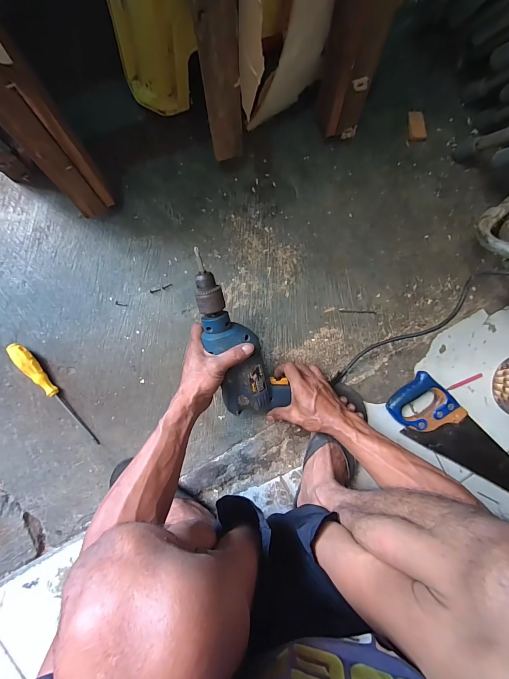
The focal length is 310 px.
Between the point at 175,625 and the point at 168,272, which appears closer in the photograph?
the point at 175,625

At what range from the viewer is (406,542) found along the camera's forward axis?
0.870 feet

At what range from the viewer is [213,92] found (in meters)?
0.44

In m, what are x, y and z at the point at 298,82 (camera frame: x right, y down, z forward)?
(0.073, -0.417, 0.534)

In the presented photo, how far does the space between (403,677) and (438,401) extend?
477mm

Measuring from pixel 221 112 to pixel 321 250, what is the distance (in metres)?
0.27

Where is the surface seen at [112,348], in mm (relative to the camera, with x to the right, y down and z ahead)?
(-261, 18, 572)

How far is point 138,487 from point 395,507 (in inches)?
11.68

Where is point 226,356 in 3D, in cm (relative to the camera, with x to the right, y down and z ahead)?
(-4.3, 2.6, 46.5)

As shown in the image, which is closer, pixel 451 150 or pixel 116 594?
pixel 116 594

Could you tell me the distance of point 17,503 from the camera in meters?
0.55

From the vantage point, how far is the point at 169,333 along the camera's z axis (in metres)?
0.58

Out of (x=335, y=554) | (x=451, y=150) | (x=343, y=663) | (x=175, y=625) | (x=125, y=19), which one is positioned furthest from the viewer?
(x=451, y=150)

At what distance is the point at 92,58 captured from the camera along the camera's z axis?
0.56 meters

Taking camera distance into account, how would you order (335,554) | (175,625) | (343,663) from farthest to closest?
(335,554) → (343,663) → (175,625)

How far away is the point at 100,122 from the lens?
1.886 ft

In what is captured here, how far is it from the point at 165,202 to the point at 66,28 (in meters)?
0.28

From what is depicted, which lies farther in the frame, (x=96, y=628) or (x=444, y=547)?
(x=444, y=547)

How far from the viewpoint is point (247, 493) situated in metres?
0.58

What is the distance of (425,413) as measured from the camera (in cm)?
60.0

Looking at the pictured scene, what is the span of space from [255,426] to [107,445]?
0.28 meters

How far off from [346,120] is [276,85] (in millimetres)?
142

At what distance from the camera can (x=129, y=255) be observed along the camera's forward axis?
0.58 meters
